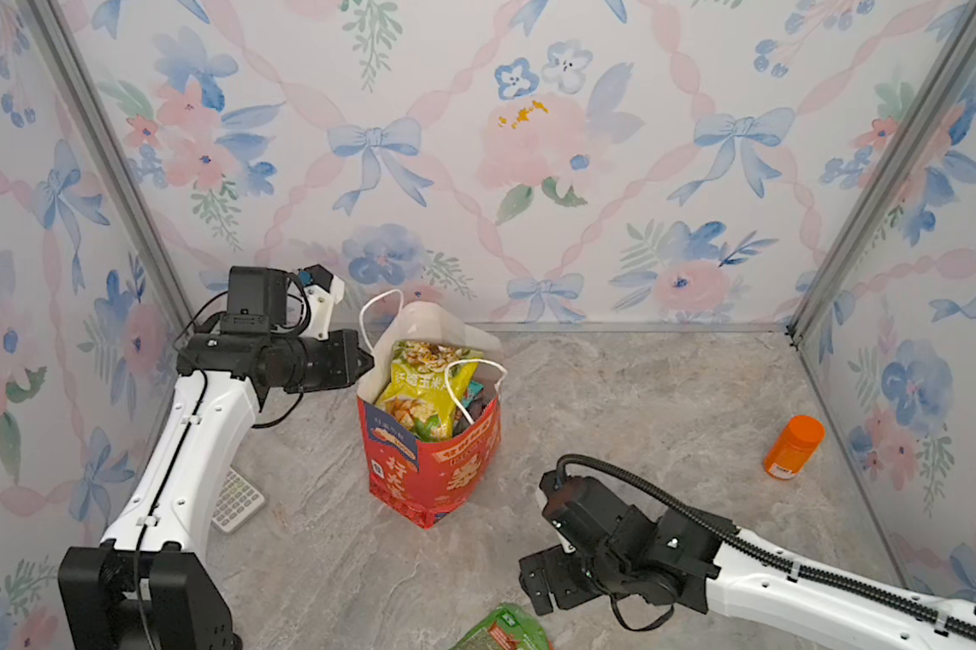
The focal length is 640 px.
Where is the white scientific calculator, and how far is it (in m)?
(239, 500), 0.979 m
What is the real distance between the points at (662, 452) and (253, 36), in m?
0.869
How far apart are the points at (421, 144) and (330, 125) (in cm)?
13.9
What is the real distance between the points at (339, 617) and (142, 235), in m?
0.701
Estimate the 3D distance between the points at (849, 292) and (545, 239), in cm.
54.8
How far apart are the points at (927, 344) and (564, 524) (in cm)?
69.7
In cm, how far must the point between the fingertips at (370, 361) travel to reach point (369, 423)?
8.2
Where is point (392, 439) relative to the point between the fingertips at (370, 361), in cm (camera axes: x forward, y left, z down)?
-1.1, -2.9, 10.1
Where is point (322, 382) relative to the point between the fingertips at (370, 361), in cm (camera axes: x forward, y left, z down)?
-9.2, 4.3, 3.0
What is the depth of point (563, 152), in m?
1.002
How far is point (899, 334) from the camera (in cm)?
101.2
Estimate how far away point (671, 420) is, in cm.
110.3
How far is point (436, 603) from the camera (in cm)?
89.3
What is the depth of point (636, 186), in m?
1.047
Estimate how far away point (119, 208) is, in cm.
101.6
